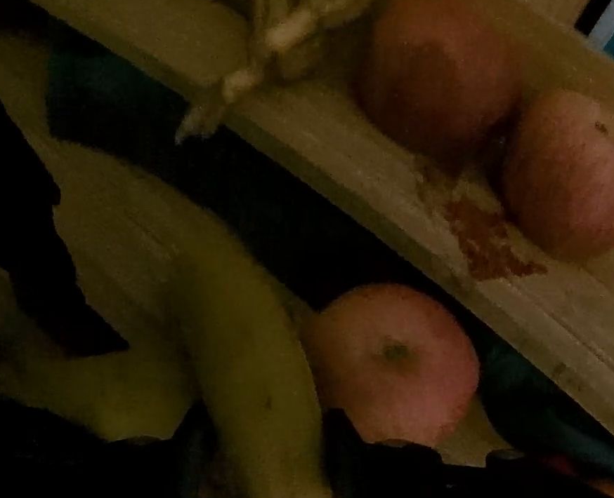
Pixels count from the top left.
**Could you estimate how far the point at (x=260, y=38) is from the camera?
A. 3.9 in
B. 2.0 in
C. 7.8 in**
C

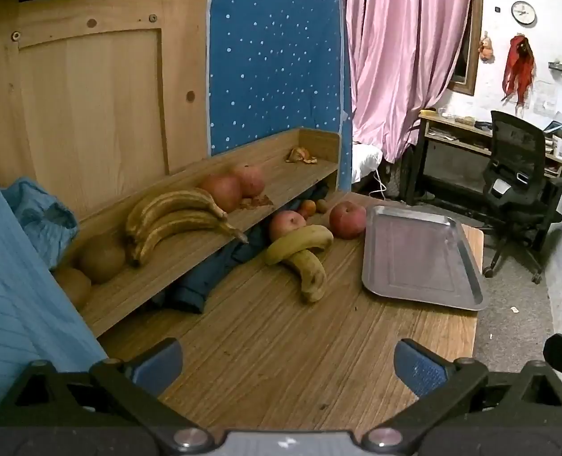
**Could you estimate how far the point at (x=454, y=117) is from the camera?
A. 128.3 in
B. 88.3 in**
B

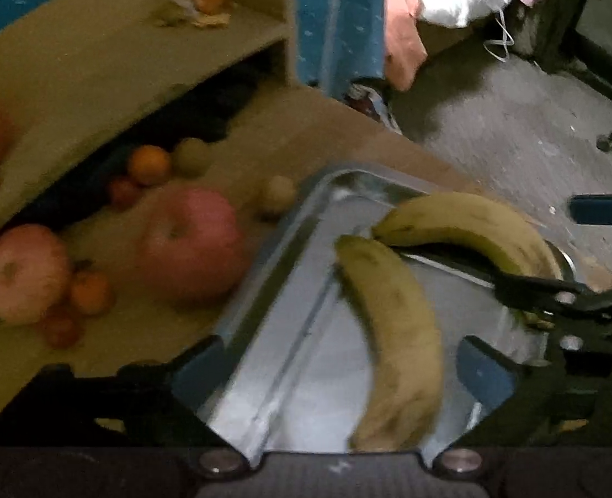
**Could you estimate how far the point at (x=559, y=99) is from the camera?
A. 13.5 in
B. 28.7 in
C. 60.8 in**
C

